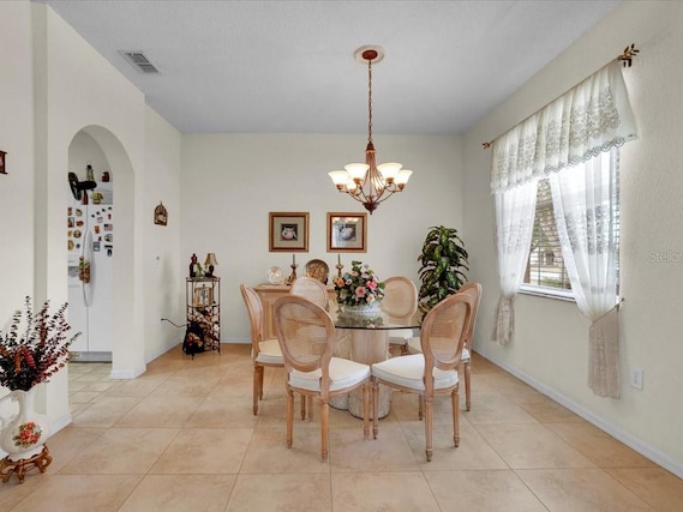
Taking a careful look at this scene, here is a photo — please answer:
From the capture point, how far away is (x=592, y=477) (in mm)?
2095

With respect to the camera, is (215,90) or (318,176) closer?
(215,90)

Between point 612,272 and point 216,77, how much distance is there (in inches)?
139

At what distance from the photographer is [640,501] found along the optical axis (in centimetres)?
190

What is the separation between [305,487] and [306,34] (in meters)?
2.96

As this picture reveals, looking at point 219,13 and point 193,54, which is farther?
point 193,54

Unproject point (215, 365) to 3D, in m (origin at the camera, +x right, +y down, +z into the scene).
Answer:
(-1.41, 1.22, 4.01)

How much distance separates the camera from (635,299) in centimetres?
241

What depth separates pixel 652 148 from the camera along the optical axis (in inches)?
89.9

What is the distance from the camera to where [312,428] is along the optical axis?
260 centimetres

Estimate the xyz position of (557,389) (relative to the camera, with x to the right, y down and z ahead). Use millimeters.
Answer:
(1806, 1118, 3158)

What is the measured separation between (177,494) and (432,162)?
15.2 ft

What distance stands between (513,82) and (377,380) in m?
3.04

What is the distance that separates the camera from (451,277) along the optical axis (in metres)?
4.51

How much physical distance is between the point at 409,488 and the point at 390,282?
2.00 meters

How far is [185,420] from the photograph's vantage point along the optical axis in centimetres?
269

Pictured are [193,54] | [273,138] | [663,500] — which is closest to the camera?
[663,500]

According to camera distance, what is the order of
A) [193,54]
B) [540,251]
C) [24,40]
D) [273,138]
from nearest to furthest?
1. [24,40]
2. [193,54]
3. [540,251]
4. [273,138]

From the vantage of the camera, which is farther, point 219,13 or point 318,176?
point 318,176

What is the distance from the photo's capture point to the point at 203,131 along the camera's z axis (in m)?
4.83

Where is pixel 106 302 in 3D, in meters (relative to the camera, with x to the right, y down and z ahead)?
(-2.60, 0.52, 3.92)

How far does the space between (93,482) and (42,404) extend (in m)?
0.83

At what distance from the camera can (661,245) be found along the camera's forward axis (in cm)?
223
